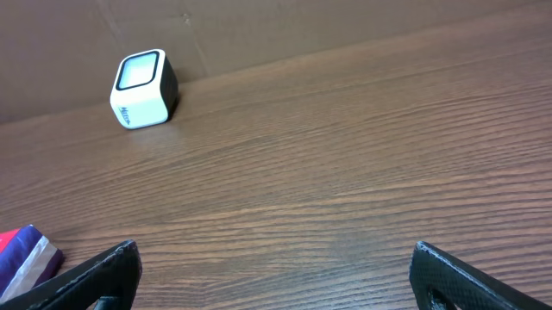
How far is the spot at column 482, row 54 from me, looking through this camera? The camera depth at the spot at column 482, row 54 is 0.409 meters.
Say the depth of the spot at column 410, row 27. The camera sees the spot at column 410, row 27 at a depth of 0.530 meters.
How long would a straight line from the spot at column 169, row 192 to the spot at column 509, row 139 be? In the real scene, the spot at column 169, row 192 and the spot at column 509, row 139 are separated by 0.367 meters, point to point.
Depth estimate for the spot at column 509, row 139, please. The spot at column 509, row 139 lies at roughly 0.275 meters from the camera.
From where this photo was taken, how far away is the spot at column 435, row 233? The z-distance from the camera to the spot at column 435, row 233 is 0.219 meters.
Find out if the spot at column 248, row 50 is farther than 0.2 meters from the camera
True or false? True
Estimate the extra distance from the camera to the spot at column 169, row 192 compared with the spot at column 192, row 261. The range offset of the spot at column 169, row 192 beyond the spot at column 192, row 261 is 0.081 meters.
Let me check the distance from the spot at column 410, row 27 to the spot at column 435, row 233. The spot at column 410, row 27 and the spot at column 435, row 233 are 0.456 meters apart.
